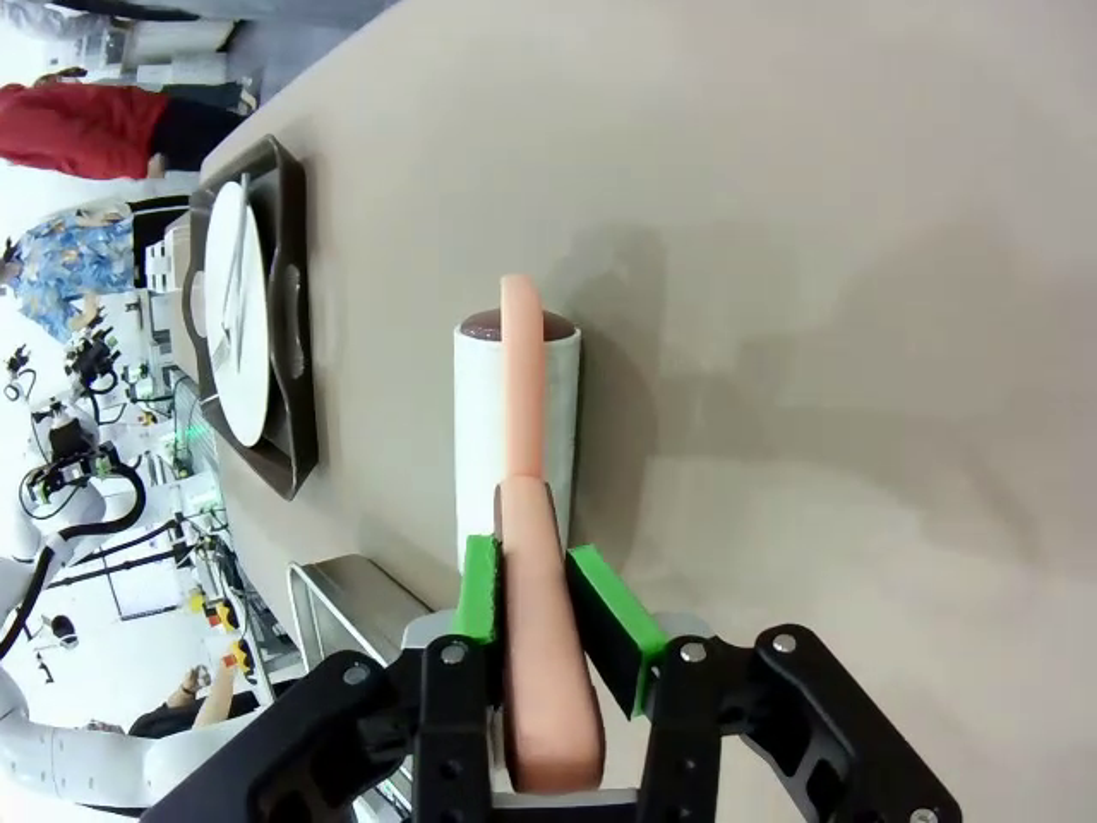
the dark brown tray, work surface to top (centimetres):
2.9
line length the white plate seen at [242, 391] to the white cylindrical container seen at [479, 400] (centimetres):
47.7
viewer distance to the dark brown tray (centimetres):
51.9
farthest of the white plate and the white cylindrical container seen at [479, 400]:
white plate
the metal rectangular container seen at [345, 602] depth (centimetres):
35.1
